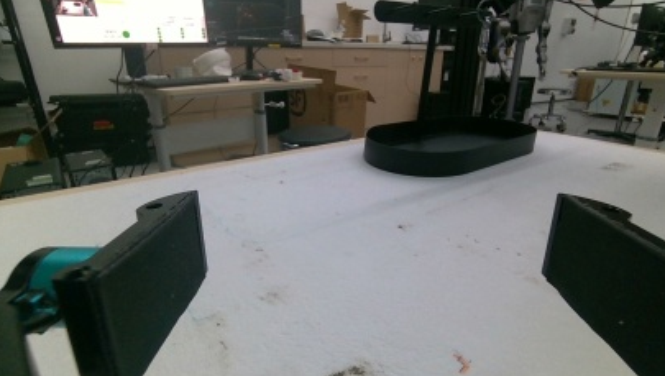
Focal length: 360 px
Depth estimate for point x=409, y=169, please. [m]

0.411 meters or so.

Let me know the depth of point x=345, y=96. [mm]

2299 millimeters, roughly.

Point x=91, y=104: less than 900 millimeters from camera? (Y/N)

N

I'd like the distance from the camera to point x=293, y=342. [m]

Roughly 0.177 meters from the viewpoint.

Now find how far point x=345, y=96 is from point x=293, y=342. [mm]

~2227 millimeters

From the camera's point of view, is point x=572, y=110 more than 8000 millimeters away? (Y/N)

N

